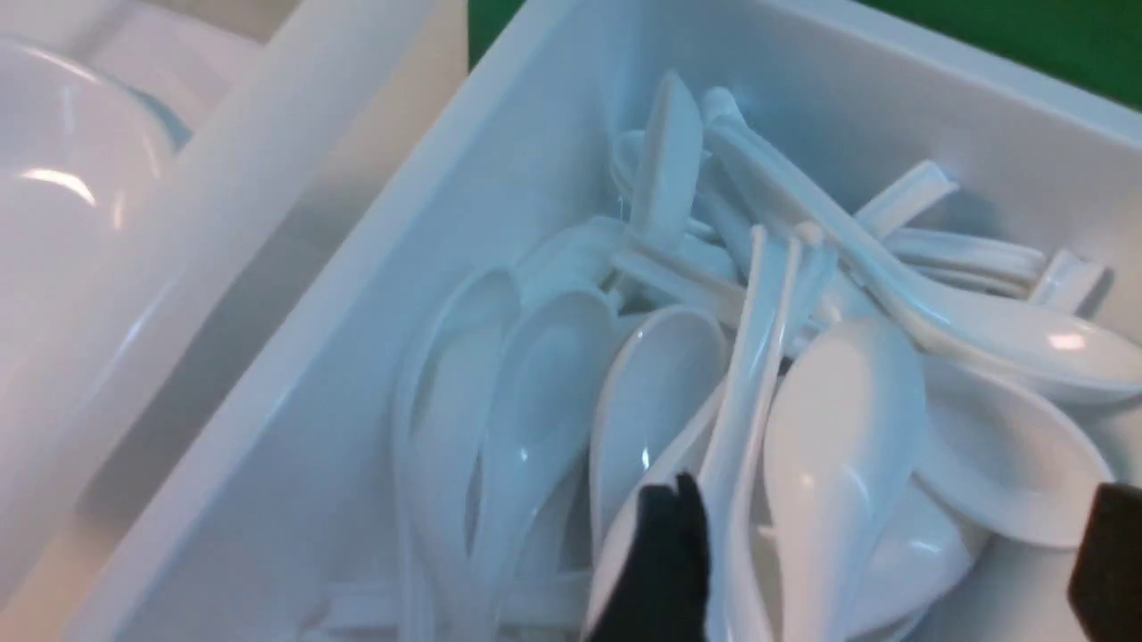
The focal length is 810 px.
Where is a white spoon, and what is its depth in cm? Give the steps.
Pixel: (846, 417)
Edges: (764, 468), (903, 491)
Size in pixels = √((903 − 764)² + (491 − 468)²) = 141 px
True size ≈ 3.2 cm
Distance from the camera = focal length × true size ÷ size in pixels = 810 × 3.2 ÷ 141 = 18.4 cm
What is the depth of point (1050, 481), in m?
0.22
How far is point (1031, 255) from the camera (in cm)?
25.3
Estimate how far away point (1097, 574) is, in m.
0.10
